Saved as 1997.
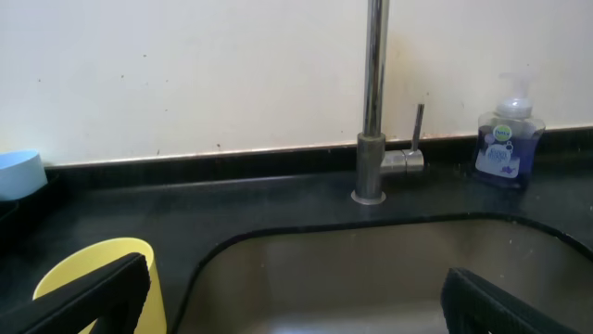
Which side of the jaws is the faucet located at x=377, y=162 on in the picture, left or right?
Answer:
Right
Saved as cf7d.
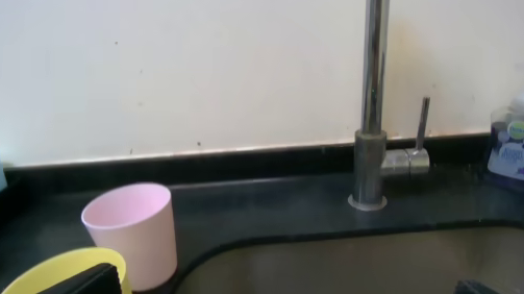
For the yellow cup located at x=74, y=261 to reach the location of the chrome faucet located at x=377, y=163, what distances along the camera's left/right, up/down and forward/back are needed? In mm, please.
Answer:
269mm to the right / 76mm up / 163mm forward
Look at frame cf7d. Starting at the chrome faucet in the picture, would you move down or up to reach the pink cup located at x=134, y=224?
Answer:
Down
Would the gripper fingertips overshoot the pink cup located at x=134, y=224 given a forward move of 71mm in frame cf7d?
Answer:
No
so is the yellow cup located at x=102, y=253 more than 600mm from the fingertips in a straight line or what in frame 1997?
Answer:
No
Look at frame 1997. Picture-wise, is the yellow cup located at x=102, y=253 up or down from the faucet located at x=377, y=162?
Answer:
Down
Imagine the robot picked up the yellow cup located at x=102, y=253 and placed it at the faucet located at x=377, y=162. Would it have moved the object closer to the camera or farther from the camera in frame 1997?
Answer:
Farther
